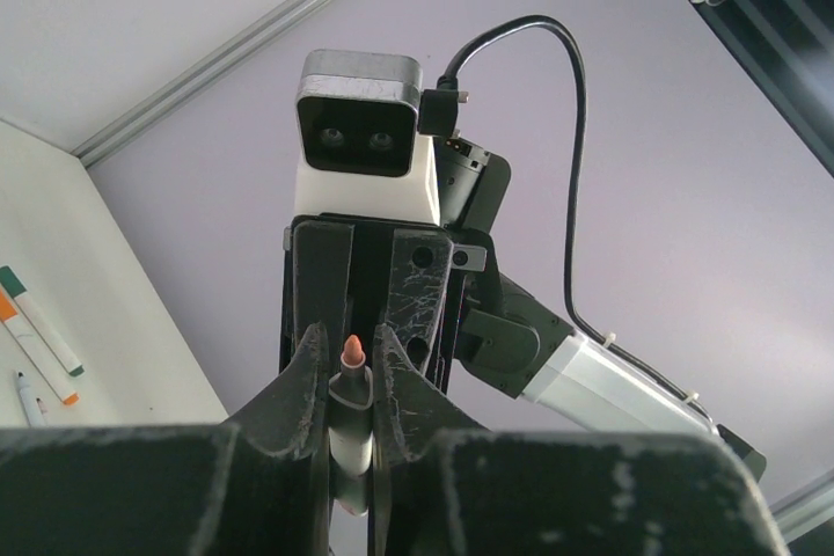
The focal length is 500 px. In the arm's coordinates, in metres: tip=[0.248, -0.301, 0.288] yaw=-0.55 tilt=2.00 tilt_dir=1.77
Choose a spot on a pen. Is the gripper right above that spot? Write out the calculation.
Pen: at (20, 330)
Where the gripper would land: below the picture
Error right in the picture ≈ -0.138 m
Error up in the picture ≈ 0.284 m
Picture right, in the arm's axes = (cos(yaw), sin(yaw)) = (cos(-0.55), sin(-0.55)) = (0.853, -0.523)
Picture up, in the arm's axes = (-sin(yaw), cos(yaw)) = (0.523, 0.853)
Move = error right × picture right + error up × picture up = -0.138 × (0.853, -0.523) + 0.284 × (0.523, 0.853) = (0.031, 0.314) m
New position = tip + move = (0.248, -0.301) + (0.031, 0.314) = (0.279, 0.013) m
Length of the move = √(0.031² + 0.314²) = 0.316 m
Lined up (within 0.02 m)? 0.316 ≥ 0.02, so no
